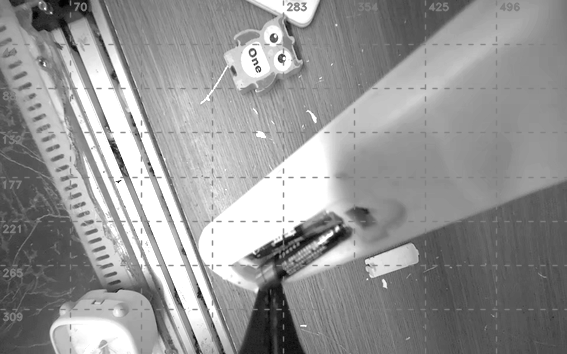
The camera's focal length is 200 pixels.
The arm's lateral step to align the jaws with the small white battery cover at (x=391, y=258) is 0.150 m right.
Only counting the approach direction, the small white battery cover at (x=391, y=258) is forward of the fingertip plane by 0.112 m.
